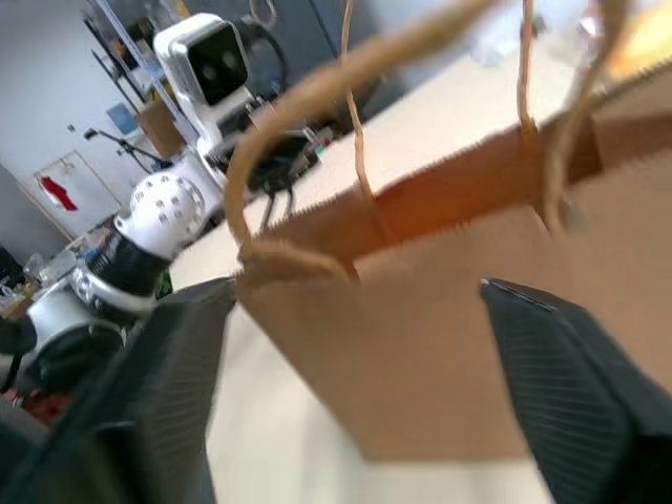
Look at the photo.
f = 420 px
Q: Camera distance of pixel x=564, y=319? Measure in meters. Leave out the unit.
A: 0.072
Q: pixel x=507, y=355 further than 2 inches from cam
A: yes
